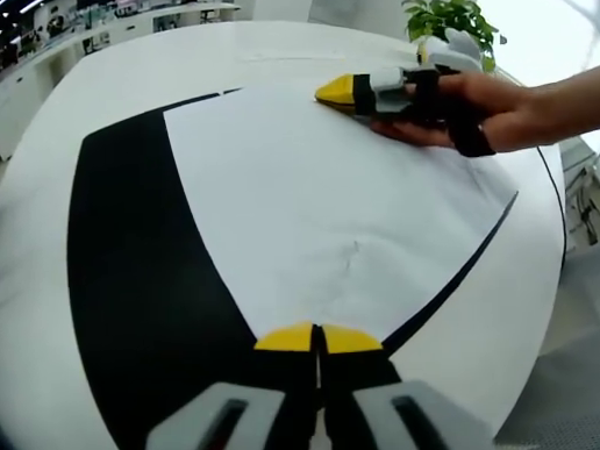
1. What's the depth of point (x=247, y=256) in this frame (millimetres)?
~144 mm.
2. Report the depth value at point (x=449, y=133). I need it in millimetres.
~182 mm.
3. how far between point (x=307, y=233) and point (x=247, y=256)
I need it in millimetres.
~42 mm.
